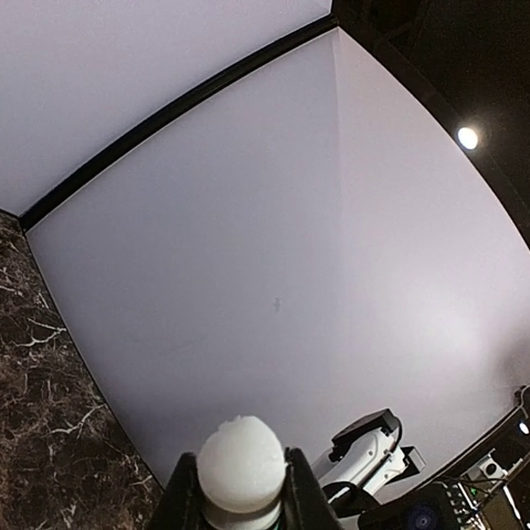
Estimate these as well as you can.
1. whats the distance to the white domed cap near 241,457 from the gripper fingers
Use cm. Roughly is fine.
approximately 2 cm
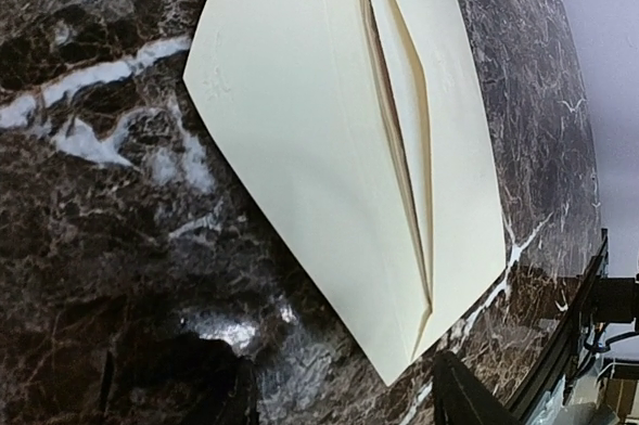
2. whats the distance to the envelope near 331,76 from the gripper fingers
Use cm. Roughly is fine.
approximately 10 cm
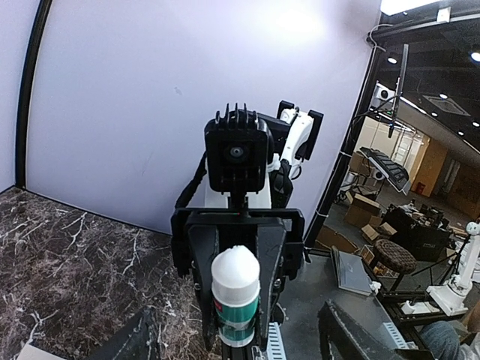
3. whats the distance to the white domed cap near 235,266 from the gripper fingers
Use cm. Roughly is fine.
approximately 2 cm
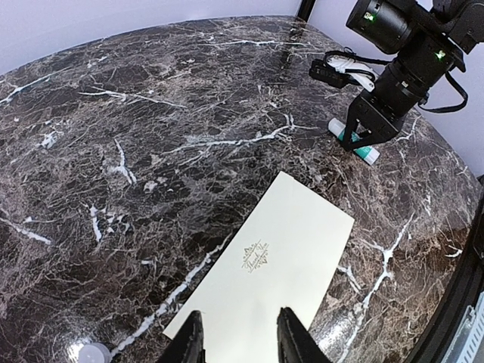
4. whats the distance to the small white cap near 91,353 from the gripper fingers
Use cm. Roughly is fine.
approximately 15 cm
